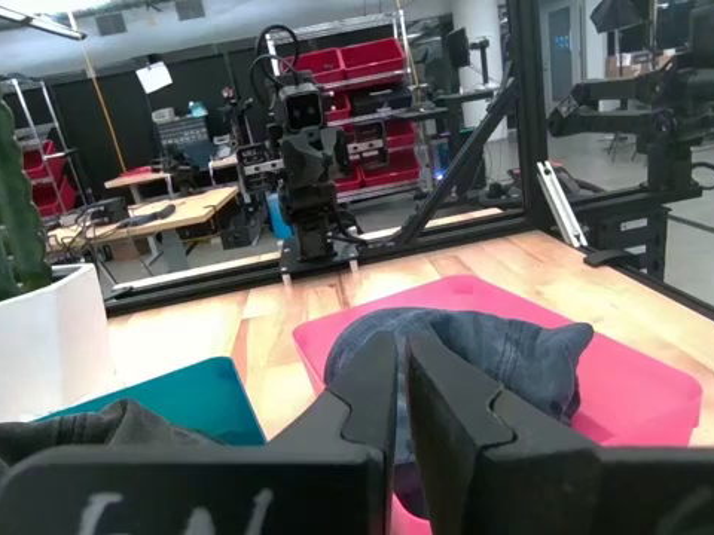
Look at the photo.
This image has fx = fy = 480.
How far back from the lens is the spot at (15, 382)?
about 0.43m
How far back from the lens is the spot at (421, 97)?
about 4.15m
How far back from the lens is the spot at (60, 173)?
about 4.14m
